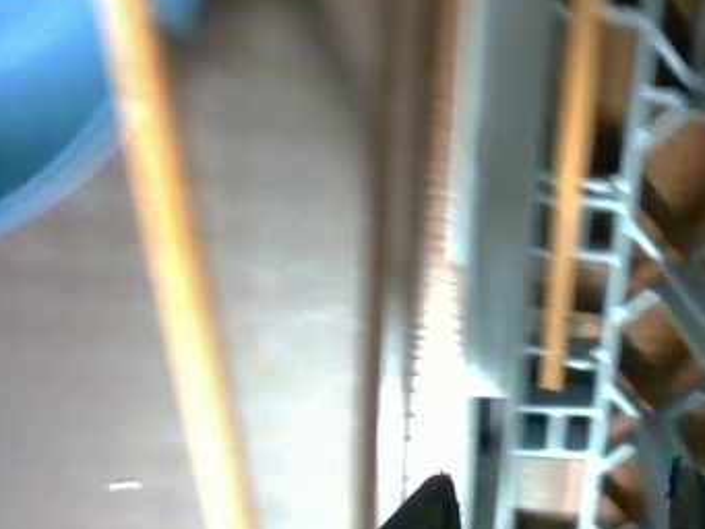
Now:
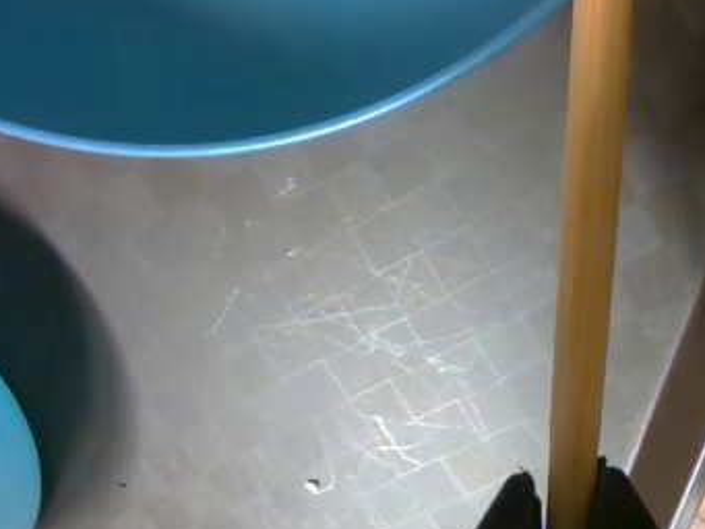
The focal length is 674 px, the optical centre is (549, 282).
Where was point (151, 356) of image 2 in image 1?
out of view
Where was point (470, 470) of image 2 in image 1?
[242, 442]
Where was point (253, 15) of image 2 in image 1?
out of view
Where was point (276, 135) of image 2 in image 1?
out of view
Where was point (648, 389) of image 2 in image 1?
[353, 351]
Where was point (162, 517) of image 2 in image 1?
out of view
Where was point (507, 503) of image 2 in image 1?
on the gripper
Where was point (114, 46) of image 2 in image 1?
out of view
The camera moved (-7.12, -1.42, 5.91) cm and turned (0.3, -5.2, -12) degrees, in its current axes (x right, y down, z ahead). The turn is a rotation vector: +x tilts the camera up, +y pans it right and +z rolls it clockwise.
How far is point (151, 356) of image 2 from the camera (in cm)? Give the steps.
In image 1: out of view, so can't triangulate
Depth ≈ 17.3 cm
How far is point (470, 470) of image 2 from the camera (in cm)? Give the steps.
In image 1: (242, 442)
Lens distortion: small
Corrected for the turn = (242, 442) rotated by (-0.3, 5.2, 12) degrees = (287, 381)
Disparity in x = 287 − 470 = -183 px
Pixels from centre = 287 − 549 = -262 px
Depth = (focal length × move right − pixels from centre × move ahead) / disparity = (674 × (-7.12) − (-262) × 5.91) / (-183) = (-4798.88 − (-1548.42)) / (-183) = -3250.46 / (-183) = 17.8 cm
